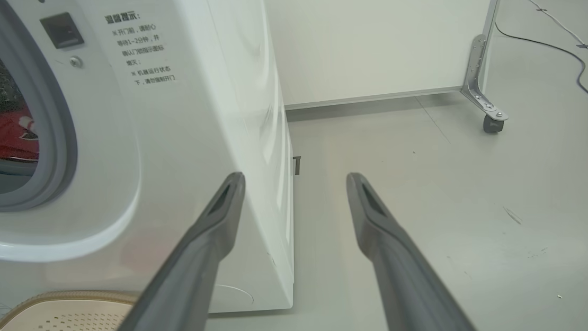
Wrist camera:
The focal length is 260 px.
Which is farther out, the point at <546, 98> or the washing machine seen at <195, 104>? Reply in plain English.
The point at <546, 98> is further away.
Checking: how far is the point at <336, 21> from my camera right now? Round it. Reply in plain English.
64 centimetres or so.
Is the distance from the camera to the point at <391, 73> greater than the distance to the point at <223, 302>?
yes
Which is farther away in this picture, the point at <314, 151> or the point at <193, 52>? Reply in plain English.
It would be the point at <314, 151>.
